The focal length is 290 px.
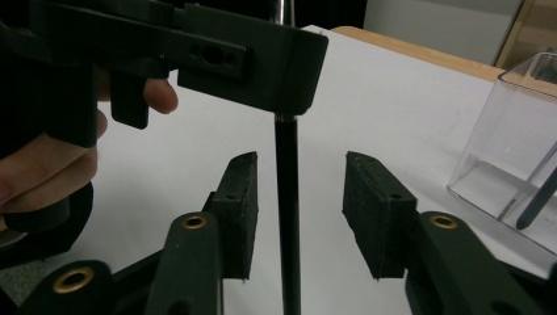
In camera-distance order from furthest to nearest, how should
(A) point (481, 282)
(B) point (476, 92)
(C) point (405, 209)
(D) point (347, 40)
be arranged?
(D) point (347, 40)
(B) point (476, 92)
(C) point (405, 209)
(A) point (481, 282)

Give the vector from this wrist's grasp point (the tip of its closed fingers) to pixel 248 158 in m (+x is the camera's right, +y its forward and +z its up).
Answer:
(-0.021, 0.010, 0.008)

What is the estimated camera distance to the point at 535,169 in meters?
0.175

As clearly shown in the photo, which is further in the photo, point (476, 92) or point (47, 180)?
point (476, 92)

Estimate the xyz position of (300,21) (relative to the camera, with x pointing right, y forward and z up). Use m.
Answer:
(0.121, 1.490, 0.716)

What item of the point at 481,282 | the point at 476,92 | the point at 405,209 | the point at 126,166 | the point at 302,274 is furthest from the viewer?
the point at 476,92

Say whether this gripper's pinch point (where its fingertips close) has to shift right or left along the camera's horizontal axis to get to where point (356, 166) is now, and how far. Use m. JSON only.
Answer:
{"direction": "right", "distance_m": 0.023}

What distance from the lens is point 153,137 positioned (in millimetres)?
323

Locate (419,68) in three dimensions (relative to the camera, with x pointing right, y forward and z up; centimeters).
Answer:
(20.3, 40.5, 12.7)

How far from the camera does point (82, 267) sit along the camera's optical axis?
7.4cm

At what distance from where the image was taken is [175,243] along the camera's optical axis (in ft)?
0.253

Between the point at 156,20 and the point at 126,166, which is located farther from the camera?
the point at 126,166

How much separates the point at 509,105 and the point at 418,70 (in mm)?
256

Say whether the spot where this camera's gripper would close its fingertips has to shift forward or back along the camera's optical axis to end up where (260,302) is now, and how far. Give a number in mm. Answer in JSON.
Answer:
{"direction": "forward", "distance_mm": 69}

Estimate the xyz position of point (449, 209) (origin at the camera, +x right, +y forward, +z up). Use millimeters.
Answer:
(136, 224, -41)

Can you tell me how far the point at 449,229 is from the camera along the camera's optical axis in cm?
8.0

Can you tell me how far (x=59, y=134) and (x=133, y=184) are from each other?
20.5 centimetres

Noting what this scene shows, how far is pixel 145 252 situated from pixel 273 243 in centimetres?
9.7

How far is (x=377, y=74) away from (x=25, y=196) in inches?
15.84

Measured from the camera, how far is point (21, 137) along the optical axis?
93 millimetres

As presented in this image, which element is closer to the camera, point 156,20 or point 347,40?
point 156,20

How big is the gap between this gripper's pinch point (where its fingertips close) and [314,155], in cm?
17.4

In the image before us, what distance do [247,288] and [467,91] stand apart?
0.348 meters

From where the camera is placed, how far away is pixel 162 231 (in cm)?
22.7

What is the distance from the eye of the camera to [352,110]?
338mm

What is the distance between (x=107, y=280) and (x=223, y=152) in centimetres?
22.9

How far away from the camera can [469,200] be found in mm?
224
